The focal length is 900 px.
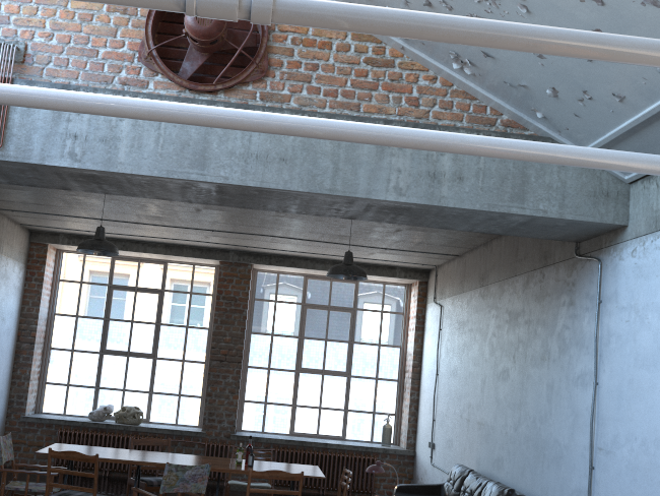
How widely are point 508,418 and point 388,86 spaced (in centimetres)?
449

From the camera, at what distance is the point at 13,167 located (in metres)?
7.23

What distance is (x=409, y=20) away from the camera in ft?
8.90

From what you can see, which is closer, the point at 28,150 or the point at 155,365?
the point at 28,150

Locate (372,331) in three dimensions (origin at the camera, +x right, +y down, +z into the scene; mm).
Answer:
(757, 1507, 16257)

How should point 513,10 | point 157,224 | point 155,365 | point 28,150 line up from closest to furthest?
point 513,10 < point 28,150 < point 157,224 < point 155,365

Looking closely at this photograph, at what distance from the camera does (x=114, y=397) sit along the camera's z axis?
1570 cm

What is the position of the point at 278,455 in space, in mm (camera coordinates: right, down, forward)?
(-858, 3467, 15075)

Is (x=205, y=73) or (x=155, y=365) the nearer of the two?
(x=205, y=73)

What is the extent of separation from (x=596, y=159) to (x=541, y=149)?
0.83 ft

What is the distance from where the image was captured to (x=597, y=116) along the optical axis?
21.9ft

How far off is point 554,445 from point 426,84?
3654mm

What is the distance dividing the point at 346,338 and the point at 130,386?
391 centimetres

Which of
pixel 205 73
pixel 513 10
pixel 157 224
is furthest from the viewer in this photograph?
pixel 157 224

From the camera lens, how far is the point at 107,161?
7.06 meters

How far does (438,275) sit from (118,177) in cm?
838

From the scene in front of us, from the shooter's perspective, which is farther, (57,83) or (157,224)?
(157,224)

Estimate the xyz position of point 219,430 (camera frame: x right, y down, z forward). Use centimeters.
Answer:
(-184, 304, 1503)

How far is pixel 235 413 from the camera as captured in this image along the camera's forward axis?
1509 cm

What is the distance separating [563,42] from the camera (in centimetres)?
275

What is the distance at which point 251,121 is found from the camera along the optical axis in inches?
155

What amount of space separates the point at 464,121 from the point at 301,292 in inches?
358

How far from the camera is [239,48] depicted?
7.19m
